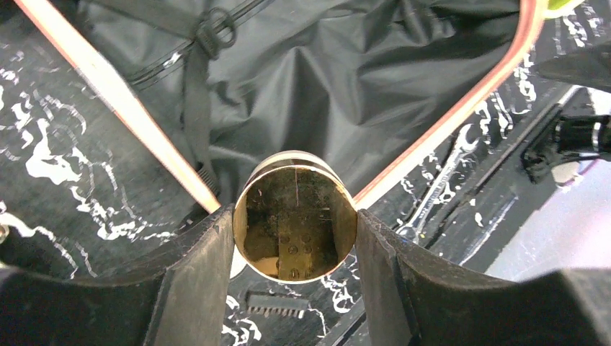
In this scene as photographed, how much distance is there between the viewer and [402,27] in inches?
14.84

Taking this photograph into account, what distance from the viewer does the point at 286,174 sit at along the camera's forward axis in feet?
0.437

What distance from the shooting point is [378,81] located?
0.335 meters

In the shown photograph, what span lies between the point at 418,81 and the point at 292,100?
14.3 cm

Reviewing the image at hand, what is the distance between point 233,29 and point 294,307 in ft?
1.047

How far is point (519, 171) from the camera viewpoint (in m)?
0.519

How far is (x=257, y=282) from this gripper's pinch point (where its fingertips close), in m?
0.240

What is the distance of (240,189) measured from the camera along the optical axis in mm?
301

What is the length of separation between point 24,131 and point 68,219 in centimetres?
8.4

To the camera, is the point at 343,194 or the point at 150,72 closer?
the point at 343,194

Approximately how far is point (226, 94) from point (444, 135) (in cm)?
21.6

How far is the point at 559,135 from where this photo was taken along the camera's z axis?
1.712ft

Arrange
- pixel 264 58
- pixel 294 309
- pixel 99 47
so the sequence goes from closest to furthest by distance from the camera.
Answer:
pixel 99 47
pixel 264 58
pixel 294 309

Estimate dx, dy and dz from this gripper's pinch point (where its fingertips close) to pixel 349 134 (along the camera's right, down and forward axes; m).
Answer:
(0.049, -0.056, 0.140)

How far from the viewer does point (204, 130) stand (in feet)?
0.944

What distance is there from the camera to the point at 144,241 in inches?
12.15

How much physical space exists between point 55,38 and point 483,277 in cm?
23.2

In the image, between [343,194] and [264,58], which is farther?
[264,58]

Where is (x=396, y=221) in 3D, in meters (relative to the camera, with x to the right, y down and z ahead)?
(0.134, 0.063, 0.430)

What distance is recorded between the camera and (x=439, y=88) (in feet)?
1.093

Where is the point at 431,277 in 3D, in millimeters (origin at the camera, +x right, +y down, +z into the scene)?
(29, 22, 68)

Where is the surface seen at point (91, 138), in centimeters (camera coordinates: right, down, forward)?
(-19.1, -3.5, 28.2)

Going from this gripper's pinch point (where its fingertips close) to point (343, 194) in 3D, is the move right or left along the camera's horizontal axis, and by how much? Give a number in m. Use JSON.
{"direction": "right", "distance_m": 0.021}

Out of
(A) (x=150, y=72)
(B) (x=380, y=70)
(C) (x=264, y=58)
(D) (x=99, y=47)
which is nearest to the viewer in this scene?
(D) (x=99, y=47)

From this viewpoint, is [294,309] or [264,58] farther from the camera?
[294,309]

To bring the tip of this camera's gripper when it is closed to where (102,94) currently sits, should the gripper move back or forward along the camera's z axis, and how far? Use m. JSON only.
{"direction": "forward", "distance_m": 0.036}

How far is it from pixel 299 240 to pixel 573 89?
669mm
